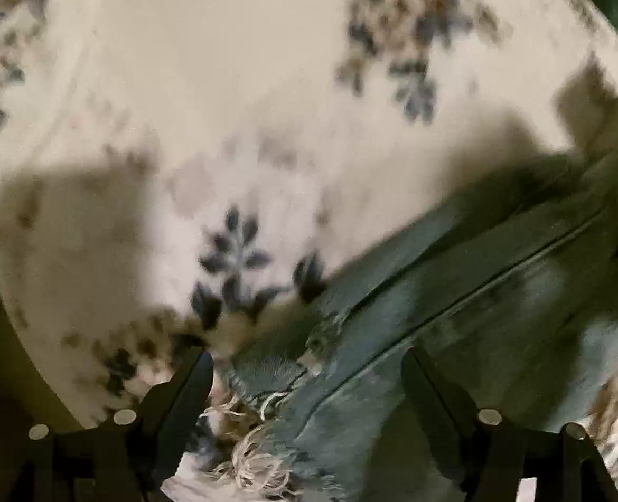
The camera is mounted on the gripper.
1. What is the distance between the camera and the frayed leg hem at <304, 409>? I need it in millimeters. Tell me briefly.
Depth: 152 millimeters.
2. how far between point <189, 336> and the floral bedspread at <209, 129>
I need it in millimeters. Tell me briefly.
Around 101 millimeters.
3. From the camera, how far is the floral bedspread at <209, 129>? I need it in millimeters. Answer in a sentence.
The floral bedspread at <209, 129> sits about 146 millimeters away.
